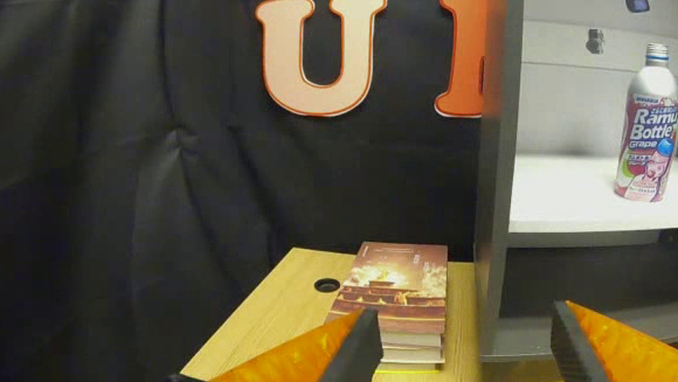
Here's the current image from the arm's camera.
Q1. For the log: distance between the cabinet shelf at (580, 199) and the point at (467, 238)? Use inches. Return JSON.
A1. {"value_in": 20.5}

Q2. Can you tell me which is farther away, the cabinet shelf at (580, 199) or the point at (174, 313)? Return JSON.
A2. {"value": "point at (174, 313)"}

Q3. Q: distance between the point at (207, 94) and the point at (221, 89)? Use inches. Return JSON.
A3. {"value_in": 1.6}

Q4. What's the distance from my viewpoint to the point at (355, 359)? Use inches. Return JSON.
A4. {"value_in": 4.9}

Q5. Need to know the nearer one: the point at (467, 238) or the point at (661, 160). Return JSON.
A5. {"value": "point at (661, 160)"}

Q6. What distance is the point at (207, 94) from the camera at? Use inches. Return JSON.
A6. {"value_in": 37.0}

